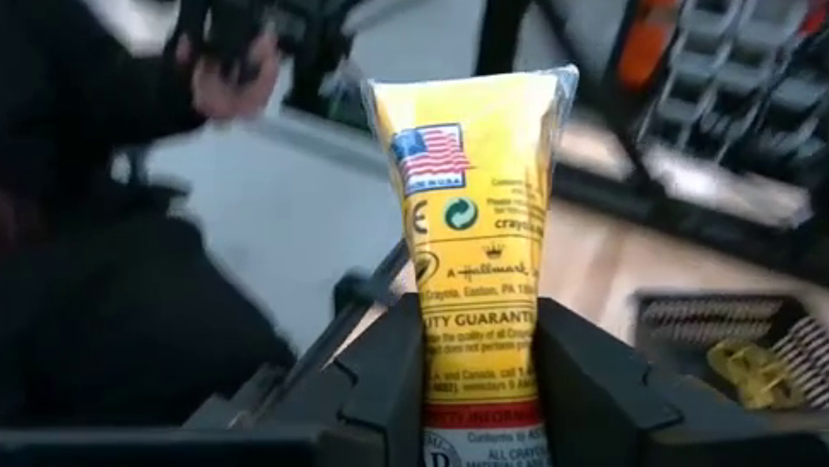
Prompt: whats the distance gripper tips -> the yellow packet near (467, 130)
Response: The yellow packet near (467, 130) lies roughly 4 cm from the fingertips.

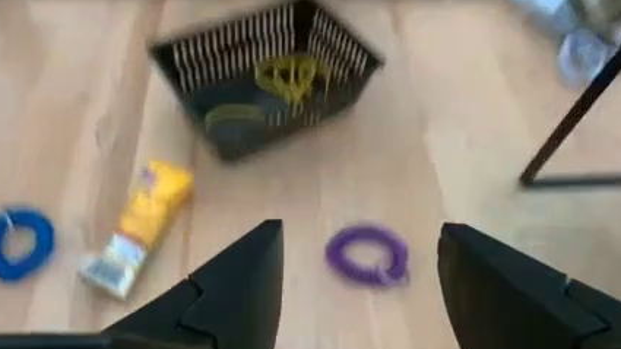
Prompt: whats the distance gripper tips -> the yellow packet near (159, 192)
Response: The yellow packet near (159, 192) lies roughly 23 cm from the fingertips.

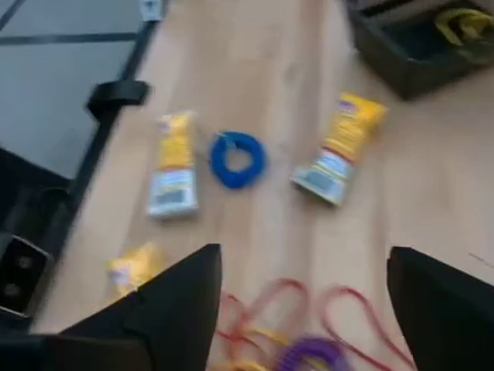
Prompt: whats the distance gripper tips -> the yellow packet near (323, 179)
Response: The yellow packet near (323, 179) lies roughly 14 cm from the fingertips.

